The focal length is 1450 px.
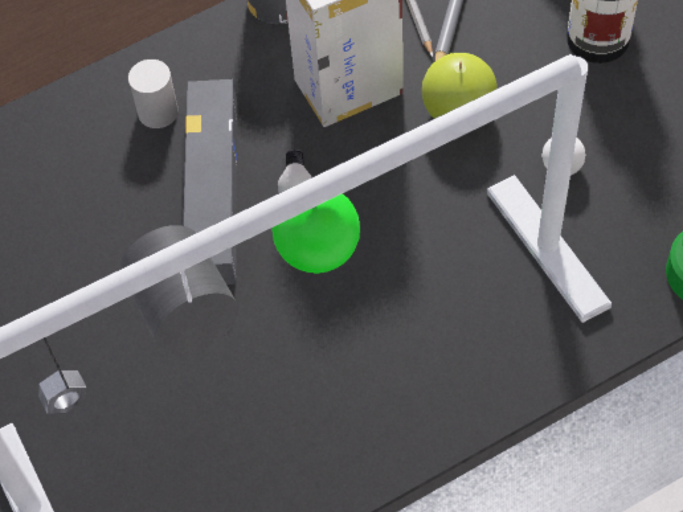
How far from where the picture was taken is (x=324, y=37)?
4.294 ft

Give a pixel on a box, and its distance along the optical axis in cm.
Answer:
[346,25], 131.0 cm

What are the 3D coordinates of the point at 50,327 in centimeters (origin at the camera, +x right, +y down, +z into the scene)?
(-20.3, 5.0, 100.5)

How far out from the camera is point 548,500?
2143 mm

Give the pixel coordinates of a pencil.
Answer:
(416,13)

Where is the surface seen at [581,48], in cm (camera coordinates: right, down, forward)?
(23.7, -20.5, 143.7)

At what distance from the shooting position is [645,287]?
4.309 feet

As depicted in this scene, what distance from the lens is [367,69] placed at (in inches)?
54.23

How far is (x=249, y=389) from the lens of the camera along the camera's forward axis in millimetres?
1277

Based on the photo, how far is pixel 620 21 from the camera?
4.581ft

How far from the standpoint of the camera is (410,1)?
148.7 cm

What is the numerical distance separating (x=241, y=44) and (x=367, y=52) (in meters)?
0.179

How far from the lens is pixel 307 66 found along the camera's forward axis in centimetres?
137.8
